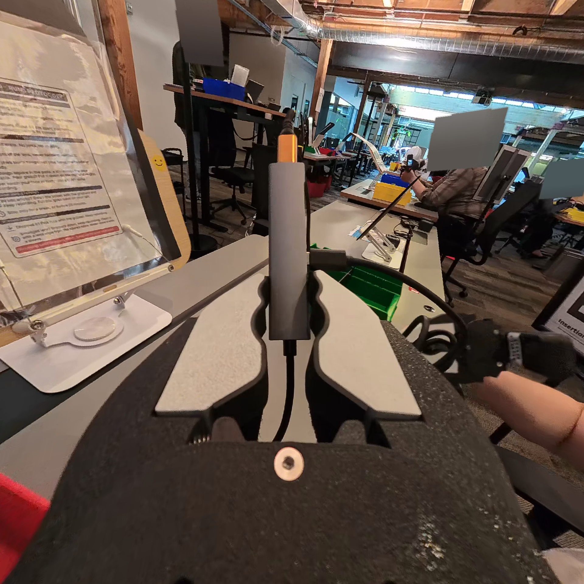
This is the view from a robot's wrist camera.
i need the depth for pixel [570, 468]
Give it in centimetres. -> About 118 cm
Checking: how far is the grey USB hub at [287, 240] from my camera right now, in centimetres? -> About 13 cm
If I'm looking through this camera, how far away is the green bin at [370, 287], in centimetres? -> About 72 cm
Please give distance of the sign stand at [69, 177] from the orange plug at [286, 151]. Give it in centimetres. -> About 34 cm
Tell me the distance from the camera to pixel [188, 227]. Give it in centimetres. -> About 266 cm
I want to know how far the orange plug at [286, 151] is from the camera. Give it in centimetres. -> About 15 cm
So how far away from us is pixel [206, 404] in this picture, in centimetres? -> About 6 cm
